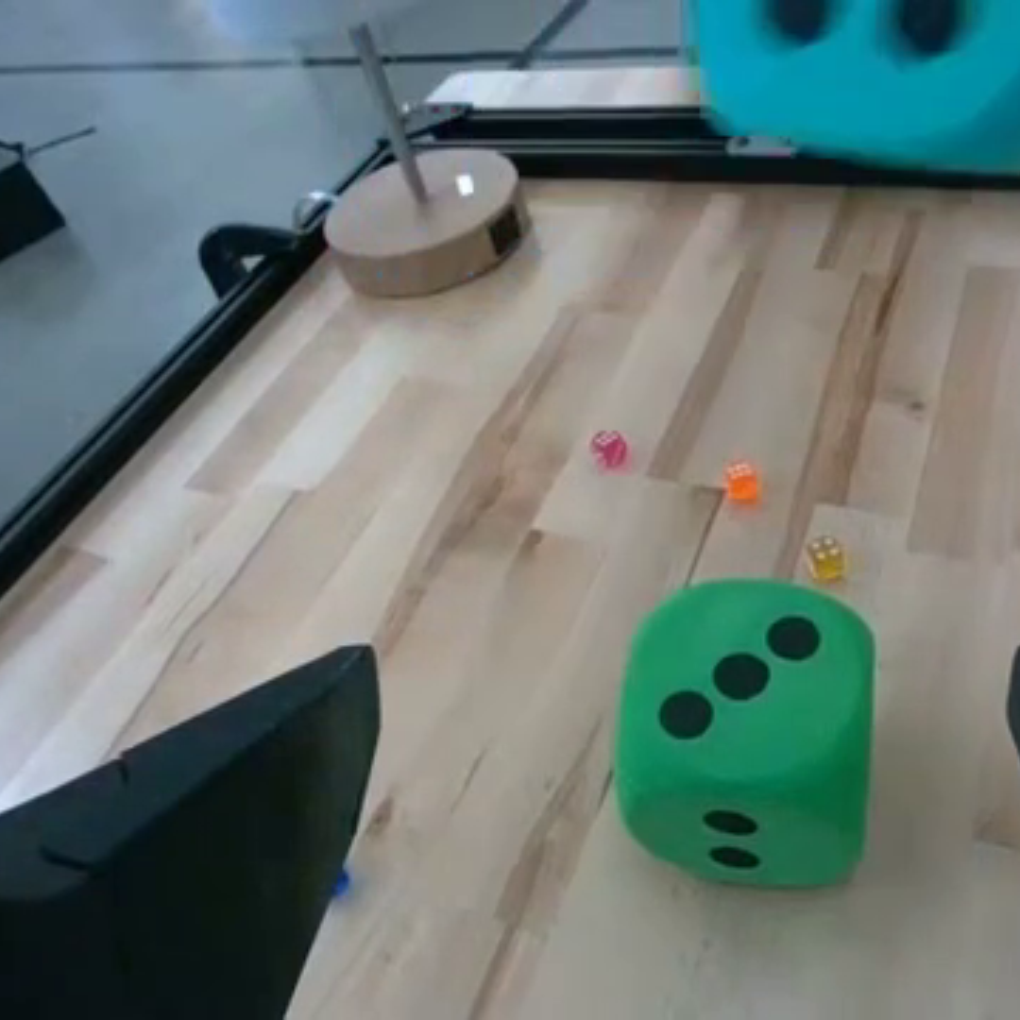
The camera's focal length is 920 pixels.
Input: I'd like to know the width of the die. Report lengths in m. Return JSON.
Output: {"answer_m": 0.076}
